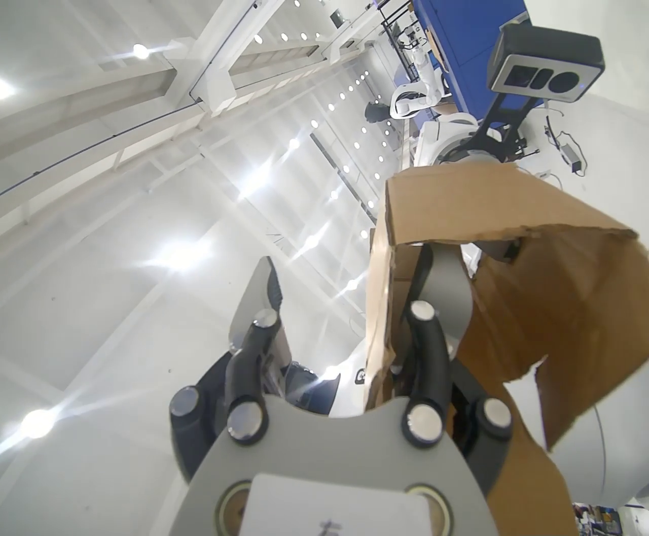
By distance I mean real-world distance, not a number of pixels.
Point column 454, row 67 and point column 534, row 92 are 1.2m apart.
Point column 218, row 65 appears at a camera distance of 4.0m.
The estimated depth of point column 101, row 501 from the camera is 2.5m.
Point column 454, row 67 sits 1.0m from the camera.
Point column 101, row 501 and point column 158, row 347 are 1.9m apart.
